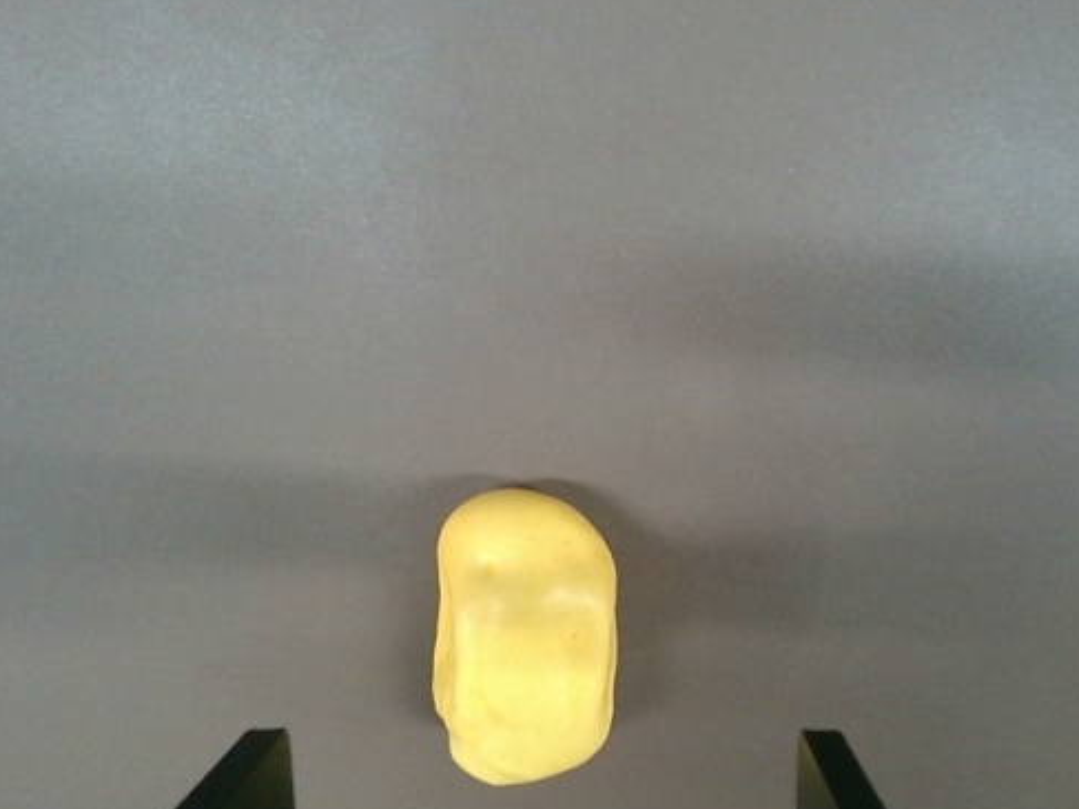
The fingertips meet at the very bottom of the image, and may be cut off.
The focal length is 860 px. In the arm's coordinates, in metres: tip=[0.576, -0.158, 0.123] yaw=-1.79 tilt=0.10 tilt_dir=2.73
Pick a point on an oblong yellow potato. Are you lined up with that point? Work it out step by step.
Oblong yellow potato: at (528, 628)
Spot straight below the gripper: (569, 626)
Error right in the image ≈ -0.011 m
Error up in the image ≈ 0.001 m
Image right, in the arm's axes = (cos(yaw), sin(yaw)) = (cos(-1.79), sin(-1.79)) = (-0.217, -0.976)
Image up, in the arm's axes = (-sin(yaw), cos(yaw)) = (0.976, -0.217)
Move = error right · image right + error up · image up = -0.011 · (-0.217, -0.976) + 0.001 · (0.976, -0.217) = (0.003, 0.011) m
Goal = tip + move = (0.576, -0.158) + (0.003, 0.011) = (0.579, -0.147) m
Distance to move = √(0.003² + 0.011²) = 0.011 m
Lined up (within 0.02 m)? 0.011 < 0.02, so yes
